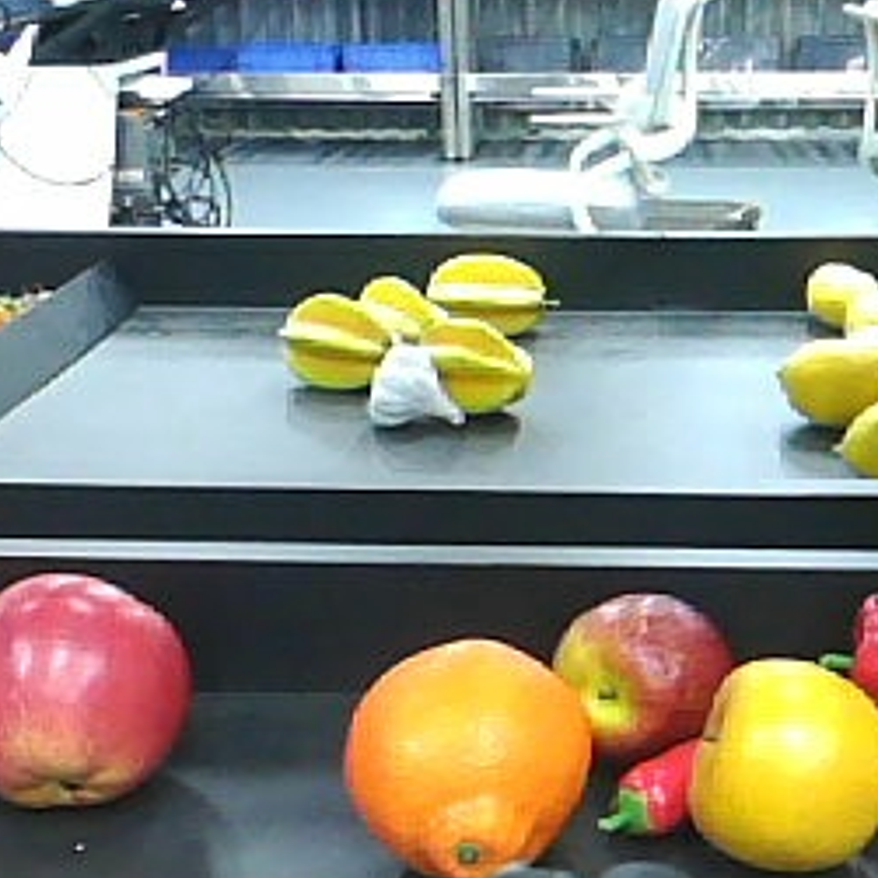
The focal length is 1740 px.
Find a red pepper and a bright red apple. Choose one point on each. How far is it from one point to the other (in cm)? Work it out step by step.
Red pepper: at (655, 785), depth ≈ 68.8 cm
Bright red apple: at (75, 680), depth ≈ 68.4 cm
Gap in the image plane ≈ 23.2 cm
Depth gap = 68.8 − 68.4 = 0.4 cm
Total distance = √(gap in the image plane² + depth gap²) = √(23.2² + 0.4²) = 23.2 cm
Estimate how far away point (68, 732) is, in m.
0.684
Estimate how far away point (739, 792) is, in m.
0.641
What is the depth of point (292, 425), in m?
1.220
